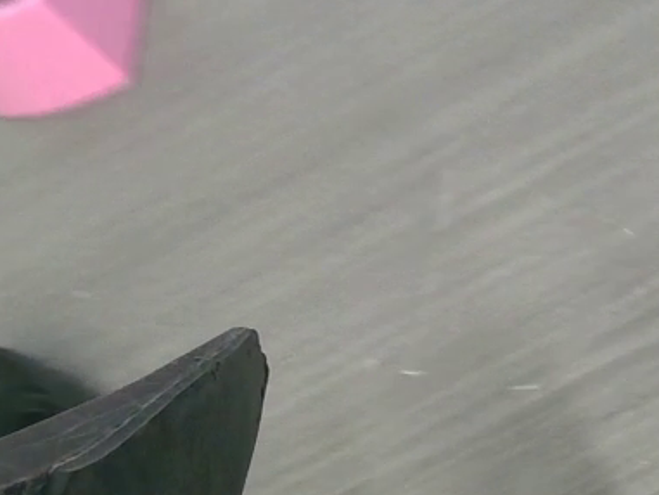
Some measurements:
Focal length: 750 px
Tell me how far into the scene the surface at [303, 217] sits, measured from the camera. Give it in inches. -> around 14.4 inches
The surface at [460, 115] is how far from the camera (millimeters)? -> around 355 millimeters
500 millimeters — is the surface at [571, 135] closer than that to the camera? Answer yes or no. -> yes
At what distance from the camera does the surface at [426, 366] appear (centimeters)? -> around 30.9 centimeters
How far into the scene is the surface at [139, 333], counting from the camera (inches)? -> around 14.9 inches
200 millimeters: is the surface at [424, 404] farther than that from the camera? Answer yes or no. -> yes
